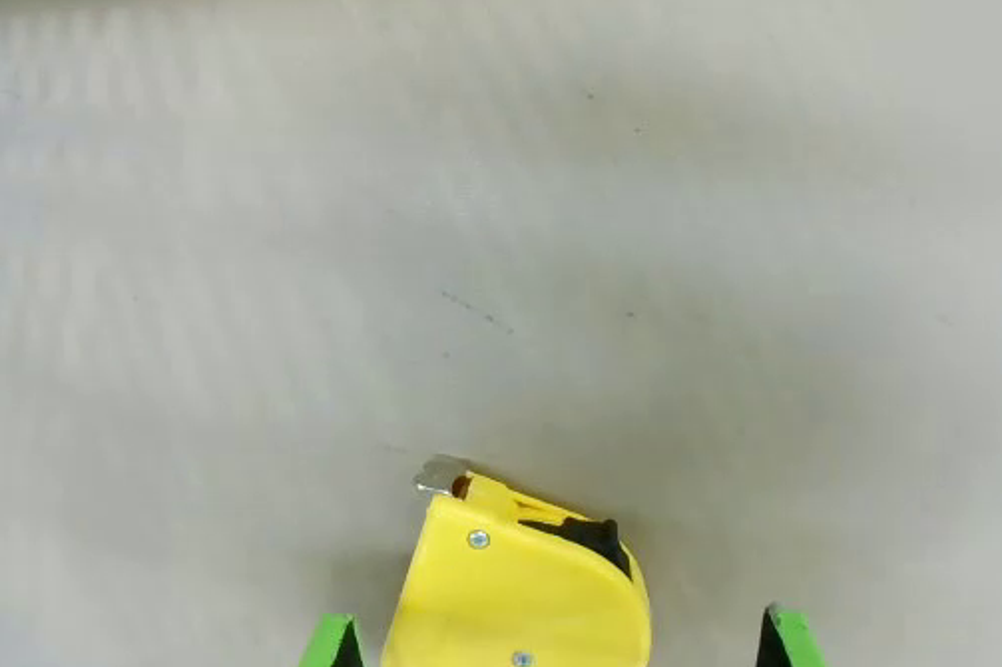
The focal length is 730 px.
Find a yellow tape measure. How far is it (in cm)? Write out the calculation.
Pixel: (518, 626)
Endpoints: (403, 586), (651, 636)
Apparent size = √((651 − 403)² + (636 − 586)²) = 253 px
True size ≈ 5.4 cm
Distance = focal length × true size / apparent size = 730 × 5.4 / 253 = 15.6 cm
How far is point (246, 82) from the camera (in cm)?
13.6
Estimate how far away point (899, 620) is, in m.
0.170
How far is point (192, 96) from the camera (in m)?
0.137
